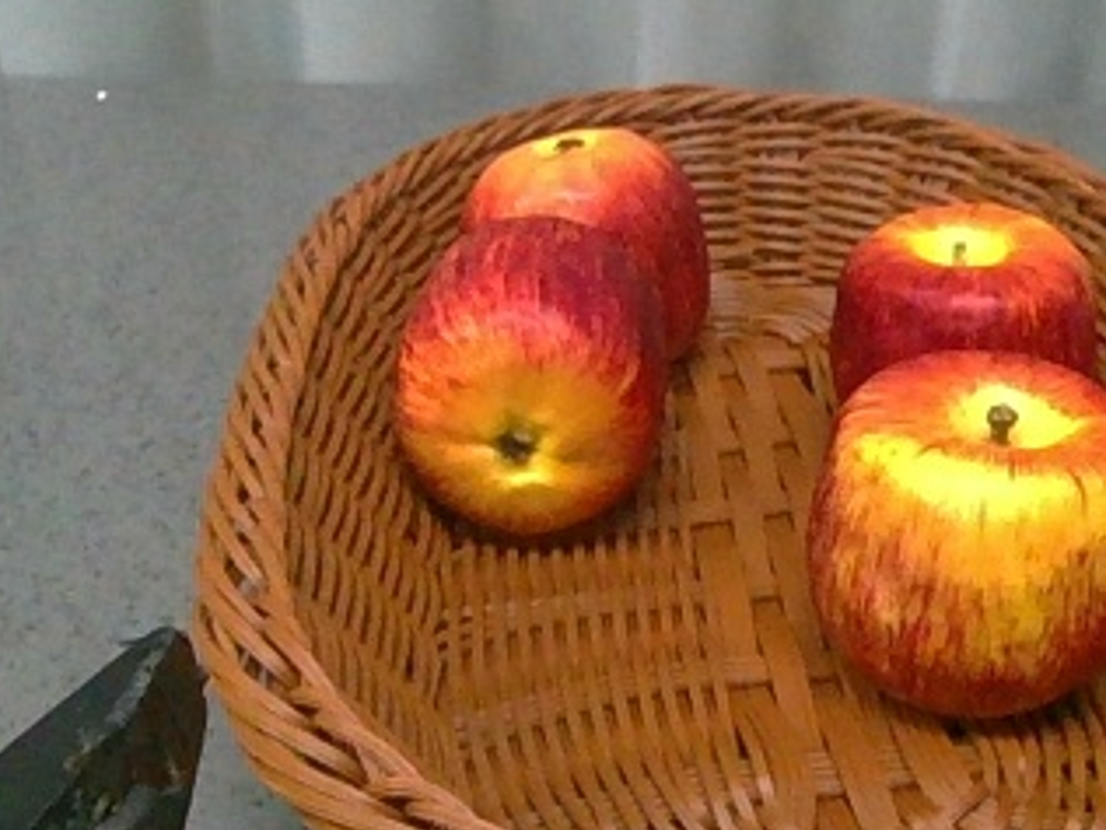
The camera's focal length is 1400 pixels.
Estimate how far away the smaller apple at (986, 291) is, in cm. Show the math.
Real size ≈ 6.2 cm
Edge pixels: (836, 304), (1091, 283)
Size in pixels = √((1091 − 836)² + (304 − 283)²) = 256 px
Depth = focal length × real size / size in pixels = 1400 × 6.2 / 256 = 33.9 cm
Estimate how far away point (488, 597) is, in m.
0.317
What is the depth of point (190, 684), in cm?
9.8
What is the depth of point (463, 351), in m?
0.313
